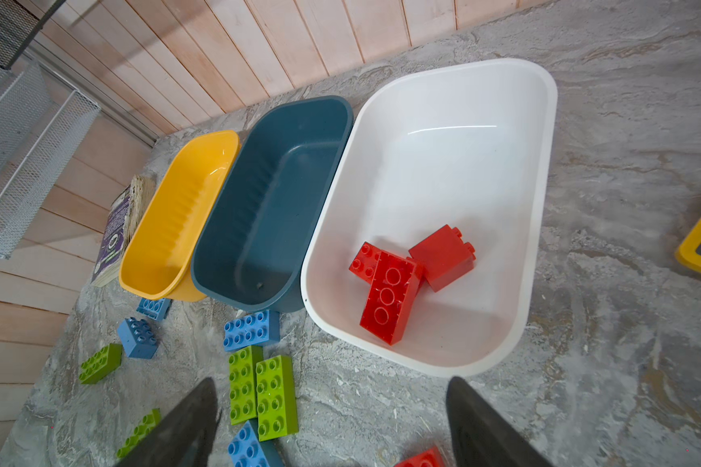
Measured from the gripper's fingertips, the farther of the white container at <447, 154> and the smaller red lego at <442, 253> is the white container.
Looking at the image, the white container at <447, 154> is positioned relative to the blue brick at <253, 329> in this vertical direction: up.
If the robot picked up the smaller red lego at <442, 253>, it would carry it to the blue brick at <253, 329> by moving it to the left in the frame.
